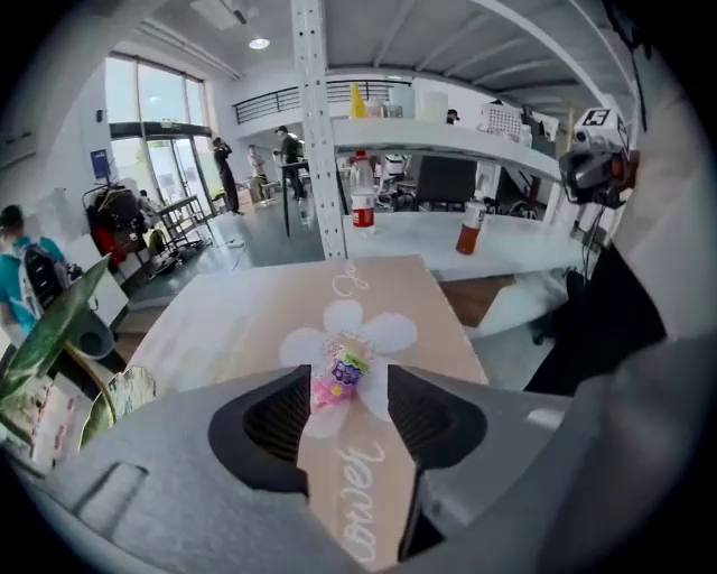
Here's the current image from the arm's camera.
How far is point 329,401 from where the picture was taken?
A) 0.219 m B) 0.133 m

B

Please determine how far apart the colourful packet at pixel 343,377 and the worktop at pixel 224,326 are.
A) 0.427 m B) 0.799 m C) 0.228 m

C

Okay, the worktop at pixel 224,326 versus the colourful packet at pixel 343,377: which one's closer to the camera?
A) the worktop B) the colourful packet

B

